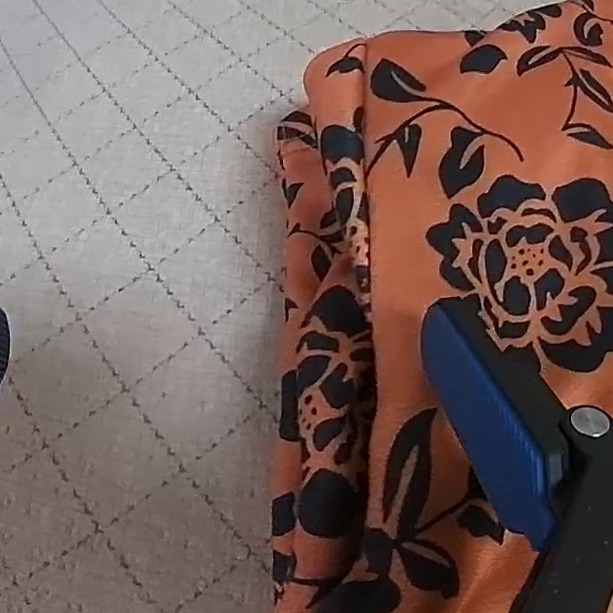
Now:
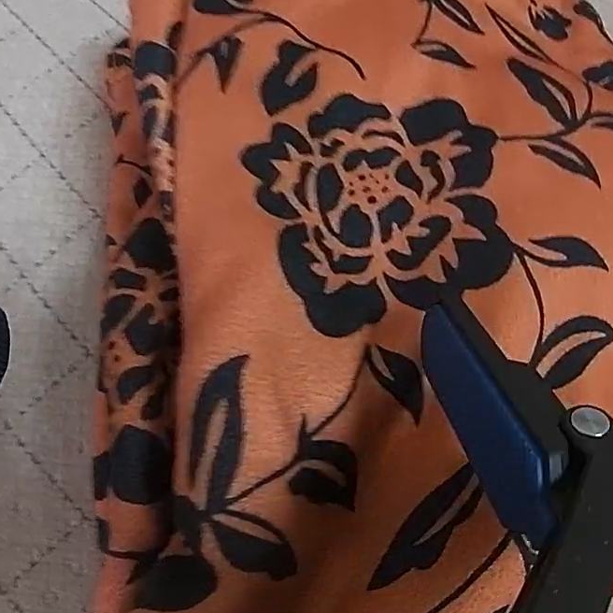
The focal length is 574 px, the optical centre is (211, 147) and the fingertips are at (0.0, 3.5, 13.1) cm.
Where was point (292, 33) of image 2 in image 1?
[462, 119]
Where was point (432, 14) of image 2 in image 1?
[577, 97]
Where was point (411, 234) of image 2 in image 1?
[562, 302]
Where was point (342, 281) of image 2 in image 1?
[505, 344]
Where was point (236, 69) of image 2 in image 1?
[418, 155]
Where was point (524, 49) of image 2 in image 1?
out of view
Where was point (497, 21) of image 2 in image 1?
out of view
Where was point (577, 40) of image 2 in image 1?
out of view
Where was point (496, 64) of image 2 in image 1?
out of view
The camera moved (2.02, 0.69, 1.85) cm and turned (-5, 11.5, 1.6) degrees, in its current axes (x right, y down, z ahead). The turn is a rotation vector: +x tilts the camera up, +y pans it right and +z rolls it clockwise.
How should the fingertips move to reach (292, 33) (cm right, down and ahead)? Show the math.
Match in image 1: (462, 119)
Lens distortion: too large to triangulate
Estimated depth ≈ 16.0 cm
Right of the camera = (x − centre x) × depth / focal length = (292 − 211) × 16.0 / 574 = 2.3 cm
Down from the camera = (y − centre y) × depth / focal length = (33 − 147) × 16.0 / 574 = -3.2 cm
From the fingertips = (right, down, depth) − fingertips = (2.3, -3.2, 16.0) − (0.0, 3.5, 13.1) = (2.3, -6.7, 2.9) cm
Would the fingertips close on that exact spot? no
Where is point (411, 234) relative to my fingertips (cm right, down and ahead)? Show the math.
Match in image 1: (562, 302)
Lens distortion: too large to triangulate
Estimated depth ≈ 13.8 cm
Right of the camera ≈ 5.1 cm
Down from the camera ≈ 2.2 cm
From the fingertips = (right, down, depth) − fingertips = (5.1, 2.2, 13.8) − (0.0, 3.5, 13.1) = (5.1, -1.3, 0.7) cm
Would the fingertips close on that exact spot? no
